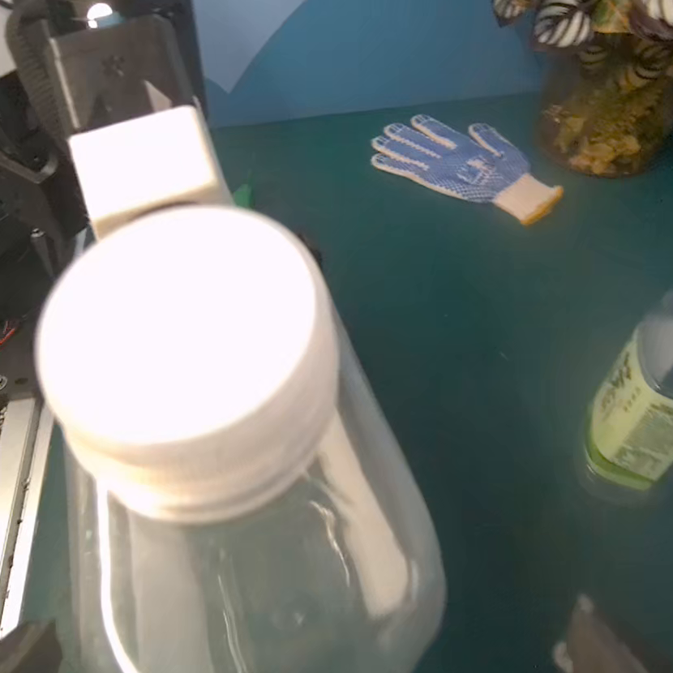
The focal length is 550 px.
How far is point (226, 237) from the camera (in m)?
0.076
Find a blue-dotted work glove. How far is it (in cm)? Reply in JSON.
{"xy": [465, 168], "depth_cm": 64.2}
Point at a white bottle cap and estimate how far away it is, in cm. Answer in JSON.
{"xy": [185, 334], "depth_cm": 6.8}
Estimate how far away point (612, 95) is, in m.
0.568
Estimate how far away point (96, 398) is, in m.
0.065
